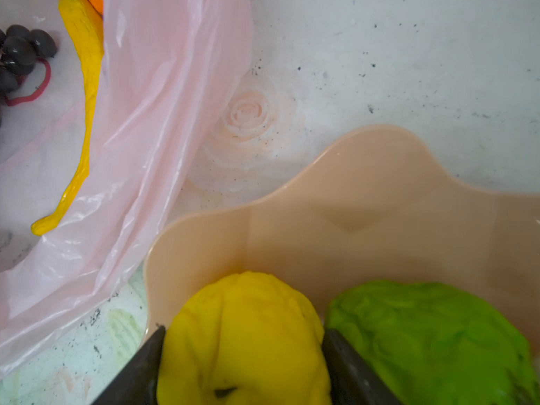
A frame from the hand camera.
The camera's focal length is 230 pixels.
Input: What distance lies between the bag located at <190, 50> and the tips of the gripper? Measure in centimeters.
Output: 11.3
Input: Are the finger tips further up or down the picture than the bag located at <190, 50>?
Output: down
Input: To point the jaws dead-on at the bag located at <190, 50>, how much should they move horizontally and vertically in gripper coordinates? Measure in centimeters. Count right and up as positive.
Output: -2.1, 9.8
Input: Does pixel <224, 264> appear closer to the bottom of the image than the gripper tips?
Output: no
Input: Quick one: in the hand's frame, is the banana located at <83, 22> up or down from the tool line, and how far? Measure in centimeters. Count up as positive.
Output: 12.4
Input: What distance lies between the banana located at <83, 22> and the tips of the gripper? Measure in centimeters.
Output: 23.1
